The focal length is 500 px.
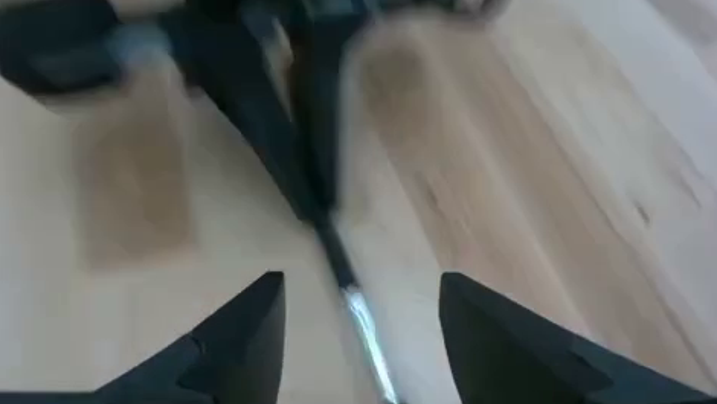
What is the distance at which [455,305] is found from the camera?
3.77 inches

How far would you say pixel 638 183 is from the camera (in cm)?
22.8

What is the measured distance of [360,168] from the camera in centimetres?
21.8

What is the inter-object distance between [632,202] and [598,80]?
6.8cm

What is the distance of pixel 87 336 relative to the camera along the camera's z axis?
0.566 feet

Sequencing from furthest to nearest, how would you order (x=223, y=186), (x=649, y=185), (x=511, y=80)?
(x=511, y=80) > (x=649, y=185) > (x=223, y=186)

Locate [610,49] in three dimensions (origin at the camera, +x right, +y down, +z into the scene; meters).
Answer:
(0.130, -0.079, 0.266)

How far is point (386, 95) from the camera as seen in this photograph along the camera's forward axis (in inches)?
9.39

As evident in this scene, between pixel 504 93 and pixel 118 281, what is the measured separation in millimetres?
193

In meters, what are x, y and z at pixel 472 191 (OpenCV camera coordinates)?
(0.048, -0.005, 0.218)

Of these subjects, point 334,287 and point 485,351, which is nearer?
point 485,351

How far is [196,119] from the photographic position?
0.22 metres

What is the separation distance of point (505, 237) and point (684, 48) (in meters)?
0.16

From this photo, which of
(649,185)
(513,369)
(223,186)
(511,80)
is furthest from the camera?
(511,80)

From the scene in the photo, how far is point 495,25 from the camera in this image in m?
0.27

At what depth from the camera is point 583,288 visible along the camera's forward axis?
20.2 cm

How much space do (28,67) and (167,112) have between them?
0.07 metres

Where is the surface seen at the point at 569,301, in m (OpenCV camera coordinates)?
(0.081, 0.039, 0.199)

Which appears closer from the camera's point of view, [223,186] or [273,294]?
[273,294]

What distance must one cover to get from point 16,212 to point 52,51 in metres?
0.08

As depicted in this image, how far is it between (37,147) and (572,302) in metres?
0.23

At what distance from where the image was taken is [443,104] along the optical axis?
239 mm

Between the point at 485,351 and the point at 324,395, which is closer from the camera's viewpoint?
the point at 485,351
